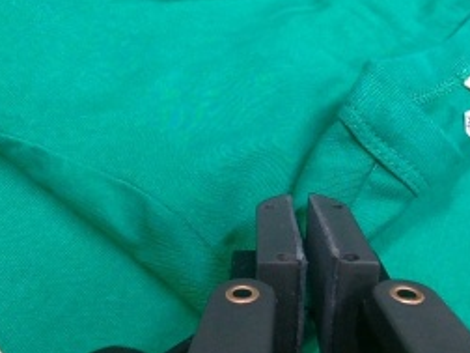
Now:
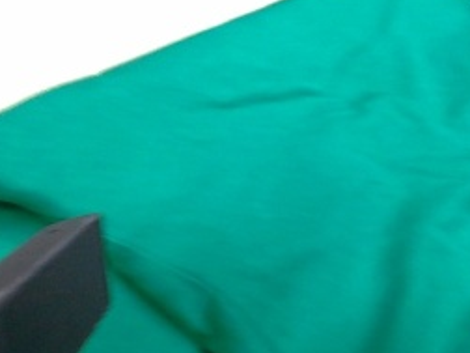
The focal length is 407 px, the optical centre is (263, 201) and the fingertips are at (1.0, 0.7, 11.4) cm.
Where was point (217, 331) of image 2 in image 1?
[149, 237]
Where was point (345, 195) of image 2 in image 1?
[303, 91]
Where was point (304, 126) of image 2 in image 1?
[256, 21]
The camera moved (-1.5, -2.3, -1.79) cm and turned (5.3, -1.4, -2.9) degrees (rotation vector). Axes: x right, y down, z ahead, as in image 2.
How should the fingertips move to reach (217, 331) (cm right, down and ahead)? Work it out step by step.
Match in image 1: (149, 237)
Lens distortion: small
With the camera's turn undone = (149, 237) rotated by (-5.3, 1.4, 2.9) degrees = (156, 269)
Shift in y = 269 - 331 = -62 px
Pixels from centre = 269 - 201 = 68 px
Depth = (focal length * move down - pixels from centre * move ahead) / shift = (407 * (-2.3) - 68 * (-1.79)) / (-62) = (-936.1 - (-121.72)) / (-62) = -814.38 / (-62) = 13.1 cm
Right of the camera = (x - centre x) * depth / focal length = (217 - 263) * 13.1 / 407 = -1.5 cm
Down from the camera = (y - centre y) * depth / focal length = (331 - 201) * 13.1 / 407 = 4.2 cm
Offset = (right, down, depth) - fingertips = (-1.5, 4.2, 13.1) - (1.0, 0.7, 11.4) = (-2.5, 3.5, 1.7) cm
Between the fingers? no
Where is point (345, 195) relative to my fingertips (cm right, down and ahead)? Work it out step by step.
Match in image 1: (303, 91)
Lens distortion: small
With the camera's turn undone = (303, 91) rotated by (-5.3, 1.4, 2.9) degrees = (317, 133)
Shift in y = 133 - 195 = -62 px
Pixels from centre = 133 - 201 = -68 px
Depth = (focal length * move down - pixels from centre * move ahead) / shift = (407 * (-2.3) - (-68) * (-1.79)) / (-62) = (-936.1 - 121.72) / (-62) = -1057.82 / (-62) = 17.1 cm
Right of the camera = (x - centre x) * depth / focal length = (345 - 263) * 17.1 / 407 = 3.4 cm
Down from the camera = (y - centre y) * depth / focal length = (195 - 201) * 17.1 / 407 = -0.3 cm
Offset = (right, down, depth) - fingertips = (3.4, -0.3, 17.1) - (1.0, 0.7, 11.4) = (2.4, -1.0, 5.7) cm
Between the fingers? no
